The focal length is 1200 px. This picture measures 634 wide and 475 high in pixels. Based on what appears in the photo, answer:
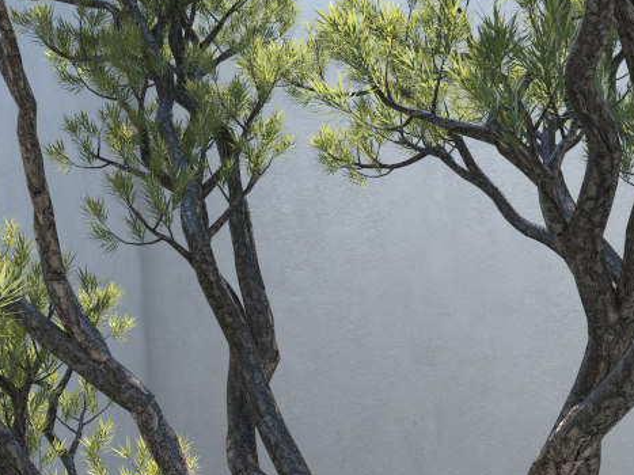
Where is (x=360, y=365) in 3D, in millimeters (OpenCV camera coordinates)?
(158, 459, 4309)

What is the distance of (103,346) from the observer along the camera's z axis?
4.55 ft

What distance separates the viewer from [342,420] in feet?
14.2

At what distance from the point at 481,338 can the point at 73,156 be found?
1.54 meters

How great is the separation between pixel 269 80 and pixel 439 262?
8.25ft

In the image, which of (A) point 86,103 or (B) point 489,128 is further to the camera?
(A) point 86,103

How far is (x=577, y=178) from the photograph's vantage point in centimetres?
418

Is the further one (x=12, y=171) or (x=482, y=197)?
(x=482, y=197)

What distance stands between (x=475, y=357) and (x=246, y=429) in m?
2.73

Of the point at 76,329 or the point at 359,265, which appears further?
the point at 359,265

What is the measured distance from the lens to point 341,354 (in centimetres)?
432

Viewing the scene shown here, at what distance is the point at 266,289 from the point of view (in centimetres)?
435

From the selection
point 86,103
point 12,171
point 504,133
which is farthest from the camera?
point 86,103

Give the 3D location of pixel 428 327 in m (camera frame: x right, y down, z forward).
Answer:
(0.40, 0.32, 4.27)

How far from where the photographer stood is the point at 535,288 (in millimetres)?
4211

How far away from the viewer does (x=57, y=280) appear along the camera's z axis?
1.41 metres

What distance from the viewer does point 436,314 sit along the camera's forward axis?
426 cm

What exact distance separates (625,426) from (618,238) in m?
0.67

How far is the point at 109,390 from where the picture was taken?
137 centimetres

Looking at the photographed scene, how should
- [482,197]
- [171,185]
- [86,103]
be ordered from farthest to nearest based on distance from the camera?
[482,197]
[86,103]
[171,185]

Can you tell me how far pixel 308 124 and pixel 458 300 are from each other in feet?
2.71

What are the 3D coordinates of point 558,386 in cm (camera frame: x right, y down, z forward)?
(86, 53, 421)

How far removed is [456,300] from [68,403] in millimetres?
2387
